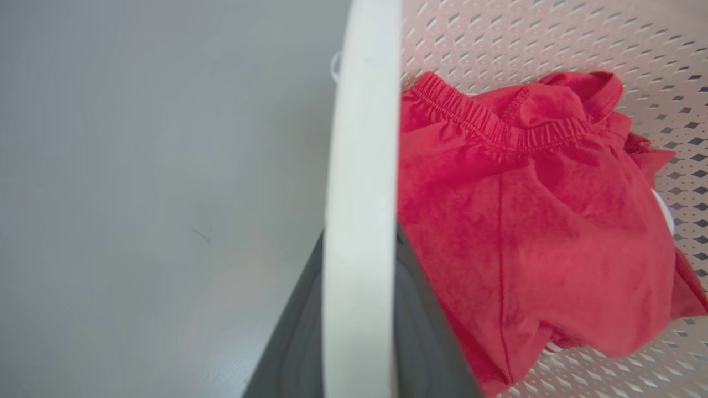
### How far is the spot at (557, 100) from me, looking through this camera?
0.142 m

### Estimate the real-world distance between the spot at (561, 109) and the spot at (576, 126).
0.016 m

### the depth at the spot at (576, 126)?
0.131 m

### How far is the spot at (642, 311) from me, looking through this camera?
0.120 m

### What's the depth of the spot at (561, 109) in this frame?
0.142 m

